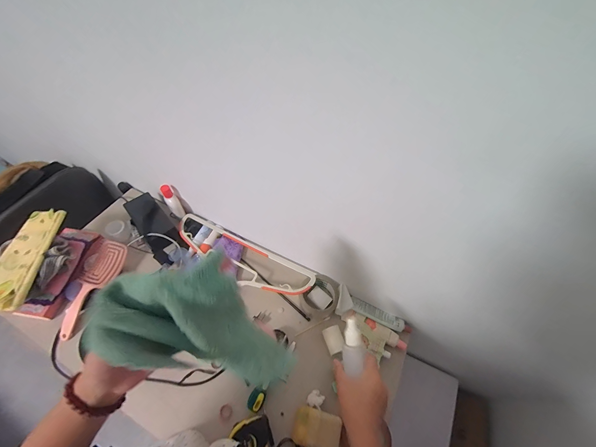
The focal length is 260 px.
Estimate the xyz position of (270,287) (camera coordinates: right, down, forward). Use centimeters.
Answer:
(-6.6, 15.3, 60.6)

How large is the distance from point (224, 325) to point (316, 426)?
1.118ft

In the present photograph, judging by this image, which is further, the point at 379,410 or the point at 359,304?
the point at 359,304

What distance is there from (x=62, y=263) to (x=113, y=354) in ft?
1.593

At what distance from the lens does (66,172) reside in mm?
761

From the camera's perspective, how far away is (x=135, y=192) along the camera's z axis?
0.829 meters

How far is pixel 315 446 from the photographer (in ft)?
1.491

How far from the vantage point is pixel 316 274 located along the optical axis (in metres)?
0.632

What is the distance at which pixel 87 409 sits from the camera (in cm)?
25.6

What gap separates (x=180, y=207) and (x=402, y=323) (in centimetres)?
65.2

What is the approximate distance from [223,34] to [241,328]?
3.206 feet

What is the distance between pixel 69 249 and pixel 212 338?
53.8 centimetres

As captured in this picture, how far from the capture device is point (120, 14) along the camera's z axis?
0.785 metres

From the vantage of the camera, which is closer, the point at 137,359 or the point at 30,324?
the point at 137,359

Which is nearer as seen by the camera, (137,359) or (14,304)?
(137,359)

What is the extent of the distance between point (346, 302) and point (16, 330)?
1.756 metres

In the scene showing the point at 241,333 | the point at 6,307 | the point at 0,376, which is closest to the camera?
the point at 241,333

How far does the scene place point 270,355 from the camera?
1.092 ft

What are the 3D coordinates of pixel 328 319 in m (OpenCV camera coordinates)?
(0.072, 0.227, 0.602)

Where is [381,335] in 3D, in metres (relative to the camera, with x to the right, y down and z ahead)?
(0.191, 0.256, 0.581)

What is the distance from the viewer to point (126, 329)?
0.227 metres

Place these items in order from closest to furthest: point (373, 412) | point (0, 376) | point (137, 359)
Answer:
point (137, 359), point (373, 412), point (0, 376)

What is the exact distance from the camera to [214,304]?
0.260 metres
